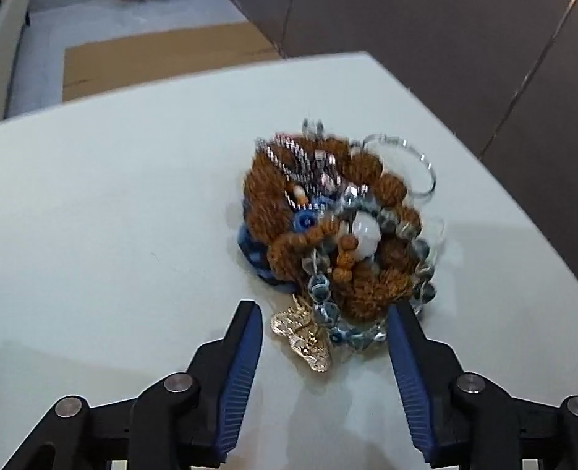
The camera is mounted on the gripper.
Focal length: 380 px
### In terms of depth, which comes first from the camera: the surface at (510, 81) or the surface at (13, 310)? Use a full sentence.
Comparing the surface at (510, 81) and the surface at (13, 310), the smaller distance from the camera belongs to the surface at (13, 310).

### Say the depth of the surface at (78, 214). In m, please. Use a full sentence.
Measured from the camera, the surface at (78, 214) is 0.165 meters away.

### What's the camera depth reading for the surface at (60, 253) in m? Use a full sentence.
From the lens, the surface at (60, 253) is about 0.152 meters away.

